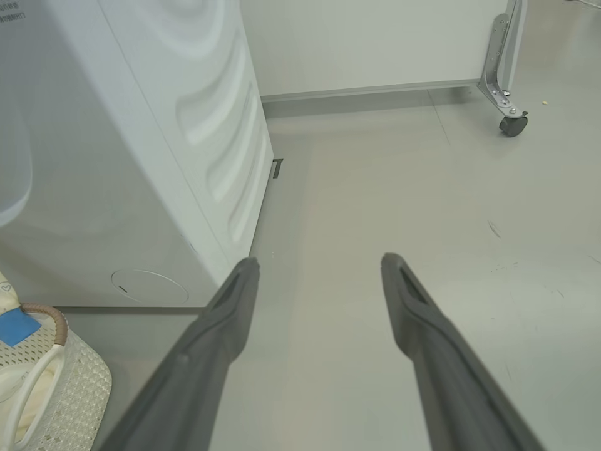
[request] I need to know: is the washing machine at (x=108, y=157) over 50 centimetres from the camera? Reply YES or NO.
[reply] NO
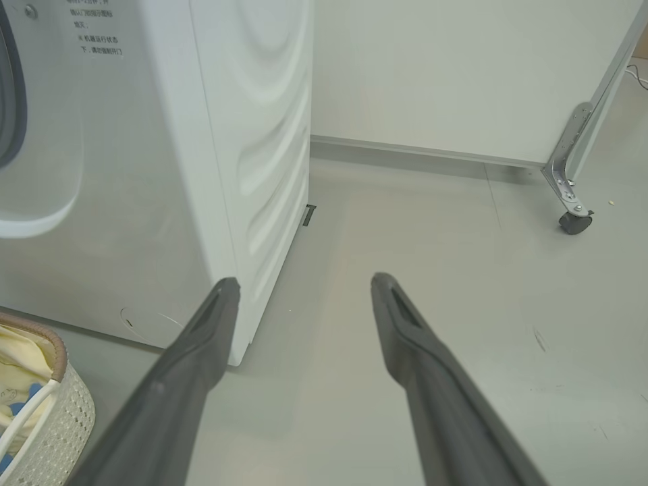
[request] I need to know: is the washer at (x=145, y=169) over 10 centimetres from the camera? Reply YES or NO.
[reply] YES
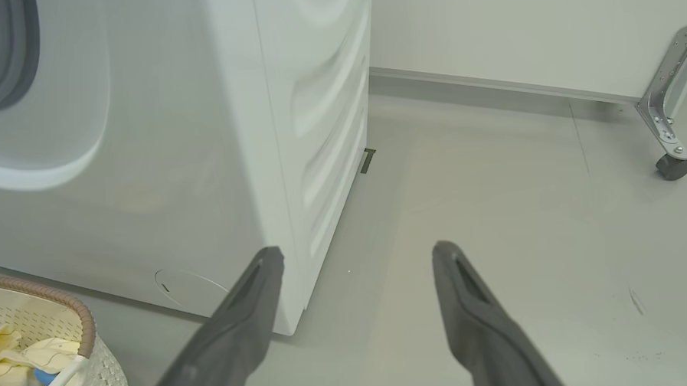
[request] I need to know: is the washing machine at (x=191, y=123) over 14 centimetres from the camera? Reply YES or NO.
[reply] YES
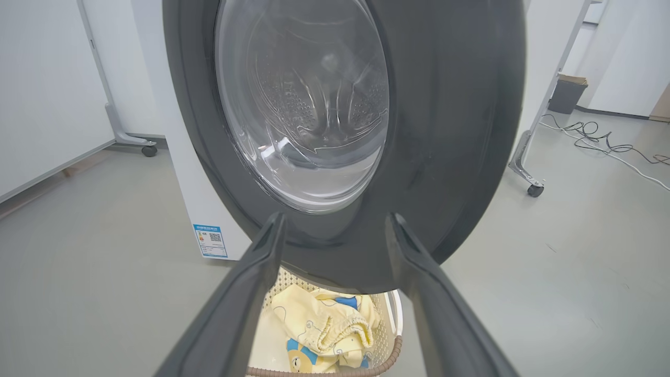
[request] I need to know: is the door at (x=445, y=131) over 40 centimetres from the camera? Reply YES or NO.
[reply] NO
